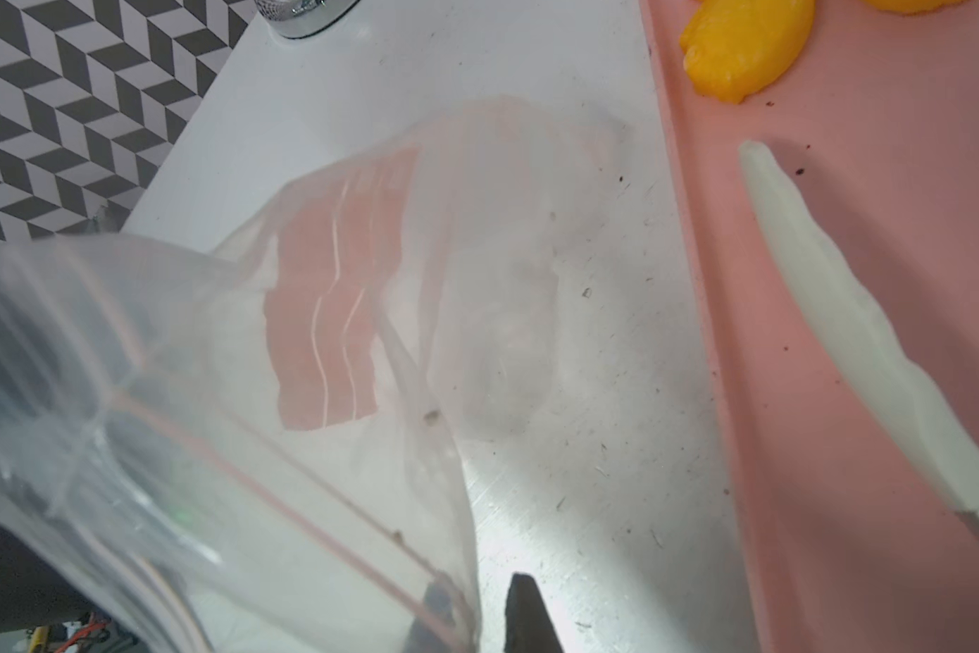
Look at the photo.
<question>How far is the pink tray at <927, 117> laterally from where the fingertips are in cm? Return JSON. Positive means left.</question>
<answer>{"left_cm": -12.1}</answer>
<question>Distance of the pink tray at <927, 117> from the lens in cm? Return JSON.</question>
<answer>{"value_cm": 12.0}</answer>
